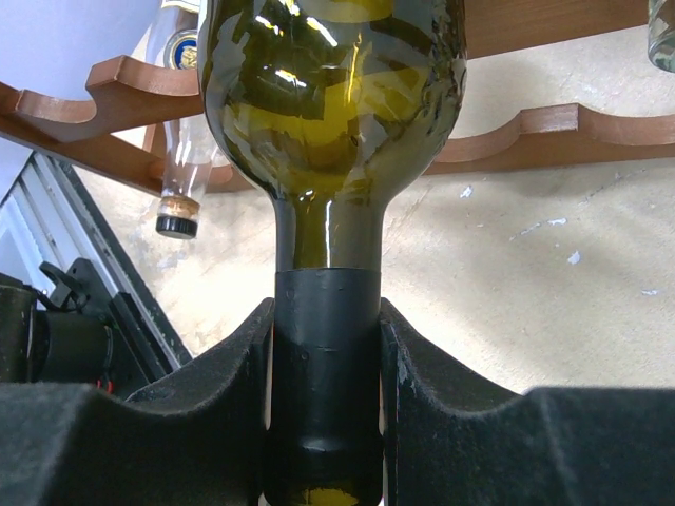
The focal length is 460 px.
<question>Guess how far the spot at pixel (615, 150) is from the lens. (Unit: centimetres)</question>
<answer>Roughly 22.8 centimetres.</answer>
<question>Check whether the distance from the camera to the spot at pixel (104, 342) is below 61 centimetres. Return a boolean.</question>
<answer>True</answer>
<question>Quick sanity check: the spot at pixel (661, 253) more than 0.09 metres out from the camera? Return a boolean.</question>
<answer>True</answer>
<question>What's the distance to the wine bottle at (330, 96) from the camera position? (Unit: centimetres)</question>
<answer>About 10.5 centimetres from the camera.</answer>
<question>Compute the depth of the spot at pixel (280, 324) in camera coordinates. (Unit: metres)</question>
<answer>I'd estimate 0.113 metres.</answer>
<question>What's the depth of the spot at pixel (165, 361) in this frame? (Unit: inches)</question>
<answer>Roughly 14.7 inches.</answer>
